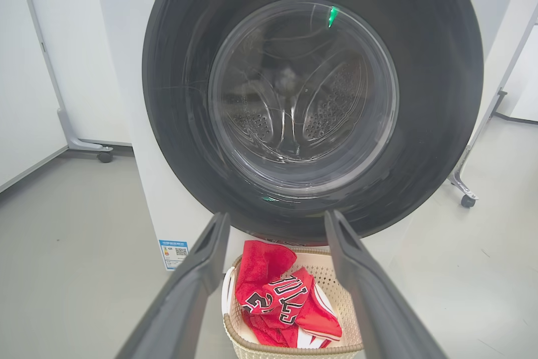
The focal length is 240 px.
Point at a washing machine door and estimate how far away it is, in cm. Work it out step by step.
Position in the image: (433, 99)
Endpoints: (150, 122), (474, 122)
Span in pixels = 474 - 150 = 324 px
Real span ~ 46.3 cm
Distance from the camera = focal length * real span / span in pixels = 240 * 46.3 / 324 = 34.3 cm
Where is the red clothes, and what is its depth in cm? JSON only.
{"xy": [278, 304], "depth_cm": 46.8}
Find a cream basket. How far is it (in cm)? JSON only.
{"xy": [326, 269], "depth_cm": 57.5}
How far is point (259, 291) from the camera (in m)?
0.508
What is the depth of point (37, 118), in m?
0.855
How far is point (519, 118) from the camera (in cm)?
243.7
